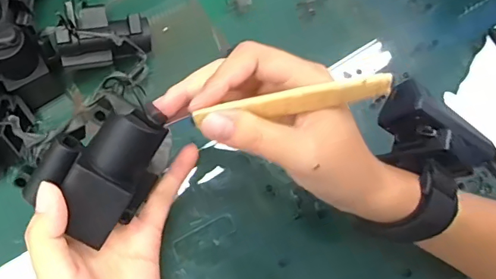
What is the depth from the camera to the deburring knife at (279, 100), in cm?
22.5
